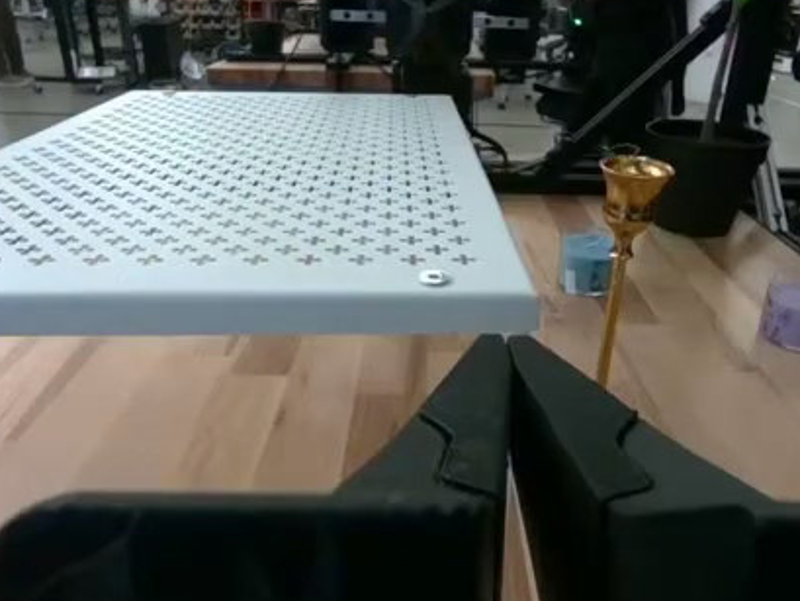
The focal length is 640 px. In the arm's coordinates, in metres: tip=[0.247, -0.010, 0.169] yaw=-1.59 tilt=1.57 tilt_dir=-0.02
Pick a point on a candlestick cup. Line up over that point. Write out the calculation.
Candlestick cup: pixel (634, 183)
Where the gripper would land: below the image
Gap right in the image ≈ 0.074 m
Gap up in the image ≈ 0.180 m
Image right, in the arm's axes = (cos(yaw), sin(yaw)) = (cos(-1.59), sin(-1.59)) = (-0.019, -1.000)
Image up, in the arm's axes = (-sin(yaw), cos(yaw)) = (1.000, -0.019)
Move = gap right * image right + gap up * image up = 0.074 * (-0.019, -1.000) + 0.180 * (1.000, -0.019) = (0.179, -0.077) m
Goal = tip + move = (0.247, -0.010) + (0.179, -0.077) = (0.426, -0.087) m
Length of the move = sqrt(0.179^2 + (-0.077)^2) = 0.195 m
Lined up before moving (within 0.02 m)? 0.195 >= 0.02, so no
